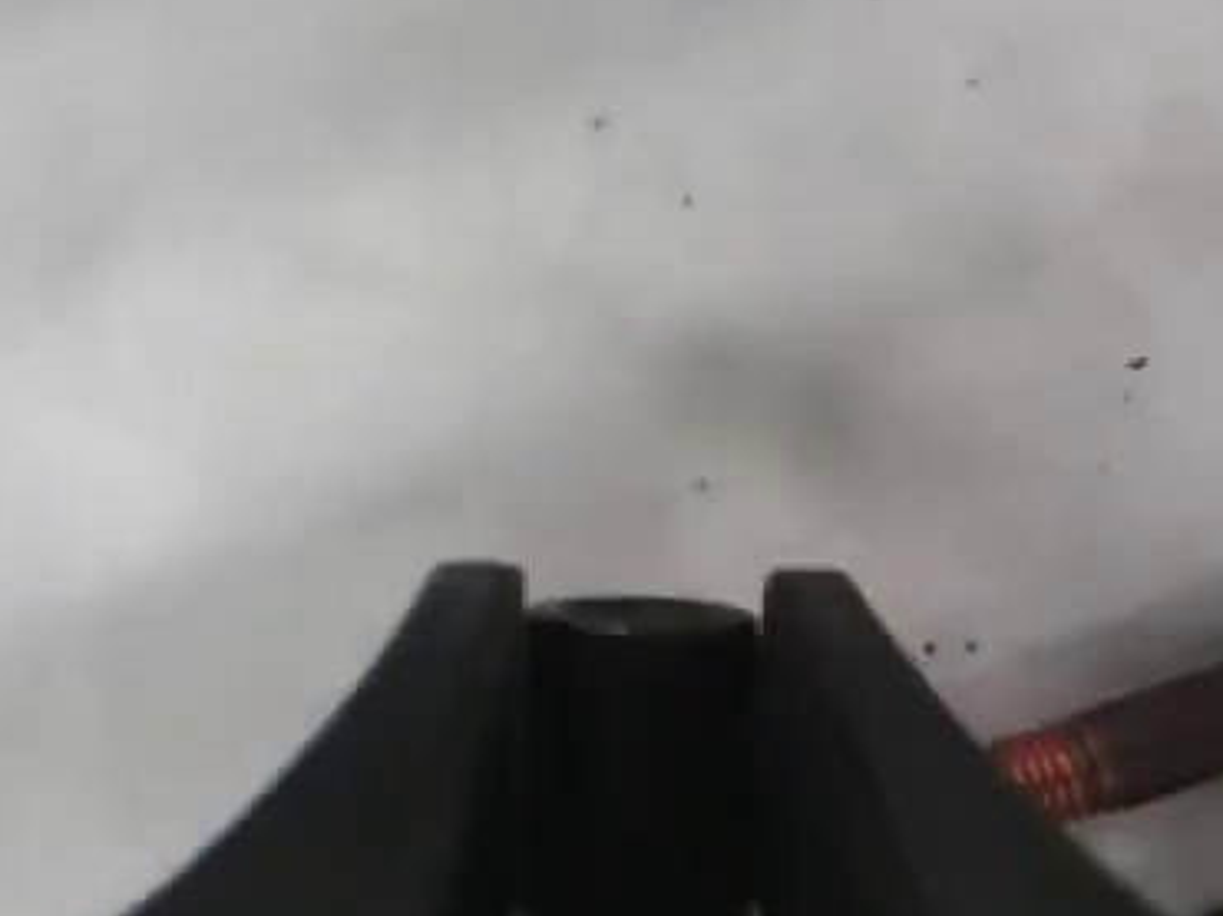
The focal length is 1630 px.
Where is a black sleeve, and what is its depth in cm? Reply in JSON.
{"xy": [636, 851], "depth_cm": 10.8}
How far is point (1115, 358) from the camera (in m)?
0.171
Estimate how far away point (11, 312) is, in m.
0.162
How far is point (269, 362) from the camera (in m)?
0.164
